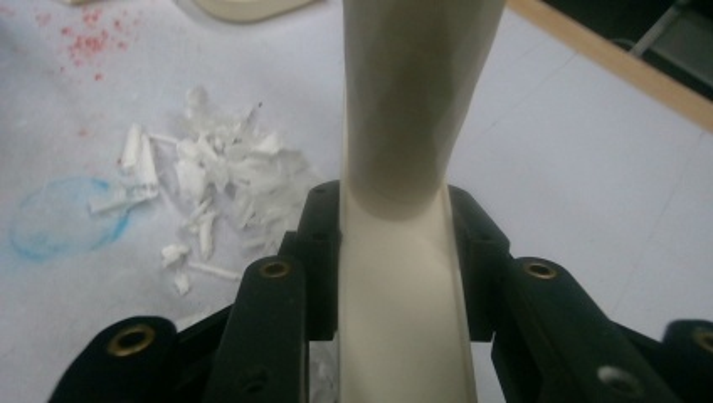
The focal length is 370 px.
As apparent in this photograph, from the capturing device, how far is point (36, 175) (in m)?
0.179

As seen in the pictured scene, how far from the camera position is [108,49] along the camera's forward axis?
0.763 ft

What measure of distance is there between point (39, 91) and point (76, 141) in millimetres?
46

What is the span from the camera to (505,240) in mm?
80

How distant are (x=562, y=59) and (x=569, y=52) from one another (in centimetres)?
1.6

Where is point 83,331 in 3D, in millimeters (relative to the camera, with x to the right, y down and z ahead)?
(-110, 53, 146)

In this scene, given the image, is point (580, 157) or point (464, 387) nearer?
point (464, 387)

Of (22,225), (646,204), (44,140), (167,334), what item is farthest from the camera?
(646,204)

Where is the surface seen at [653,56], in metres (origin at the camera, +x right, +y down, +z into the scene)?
(1.055, -0.515, 1.288)

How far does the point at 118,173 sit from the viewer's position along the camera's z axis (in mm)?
187

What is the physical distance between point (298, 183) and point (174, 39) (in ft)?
0.477

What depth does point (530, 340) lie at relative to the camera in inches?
2.35

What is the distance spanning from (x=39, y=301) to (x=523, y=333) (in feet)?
0.598

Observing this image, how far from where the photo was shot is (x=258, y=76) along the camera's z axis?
0.798 feet

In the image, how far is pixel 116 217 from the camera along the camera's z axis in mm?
174

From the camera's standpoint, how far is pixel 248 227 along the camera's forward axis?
18.3 centimetres

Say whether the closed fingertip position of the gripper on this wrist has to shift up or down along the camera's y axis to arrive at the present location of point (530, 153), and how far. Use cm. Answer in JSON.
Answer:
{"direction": "up", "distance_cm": 3.9}

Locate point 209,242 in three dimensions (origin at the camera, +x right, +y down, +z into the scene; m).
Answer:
(-0.070, 0.020, 0.174)

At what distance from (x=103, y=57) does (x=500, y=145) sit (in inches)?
10.36

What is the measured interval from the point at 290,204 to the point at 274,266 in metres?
0.121

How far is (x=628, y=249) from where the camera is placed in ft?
0.715

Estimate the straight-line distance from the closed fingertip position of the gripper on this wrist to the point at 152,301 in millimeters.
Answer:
112

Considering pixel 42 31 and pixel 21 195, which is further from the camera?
pixel 42 31

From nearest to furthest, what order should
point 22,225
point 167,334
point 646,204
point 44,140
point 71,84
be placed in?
point 167,334 → point 22,225 → point 44,140 → point 71,84 → point 646,204

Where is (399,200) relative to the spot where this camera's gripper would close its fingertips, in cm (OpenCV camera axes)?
(0.2, -0.7, -2.0)

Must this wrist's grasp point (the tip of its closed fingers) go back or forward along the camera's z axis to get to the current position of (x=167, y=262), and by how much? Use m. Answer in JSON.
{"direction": "forward", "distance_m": 0.054}
